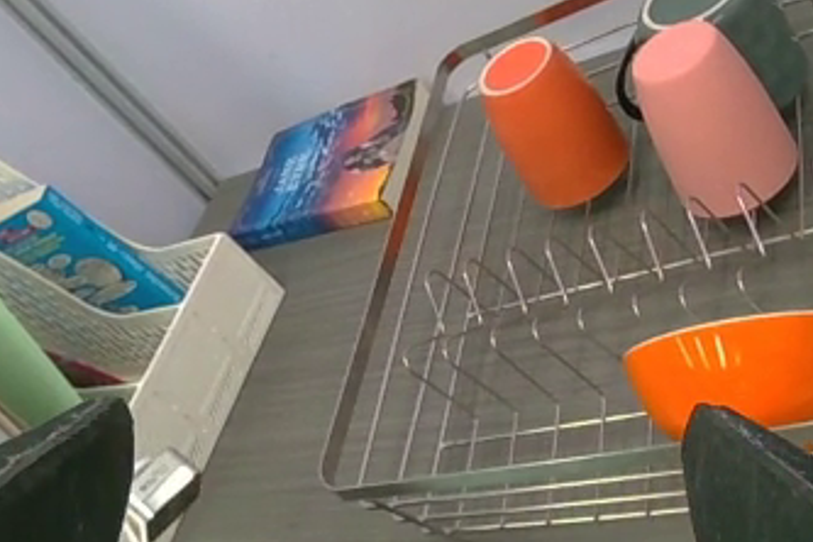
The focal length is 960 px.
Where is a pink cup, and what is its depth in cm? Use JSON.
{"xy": [719, 133], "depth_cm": 56.0}
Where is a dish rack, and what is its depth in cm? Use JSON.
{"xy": [491, 413], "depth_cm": 65.2}
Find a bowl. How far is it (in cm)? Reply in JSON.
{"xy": [789, 367], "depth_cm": 40.9}
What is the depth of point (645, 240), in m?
0.667
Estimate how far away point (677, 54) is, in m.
0.550
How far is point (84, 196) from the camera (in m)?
1.034
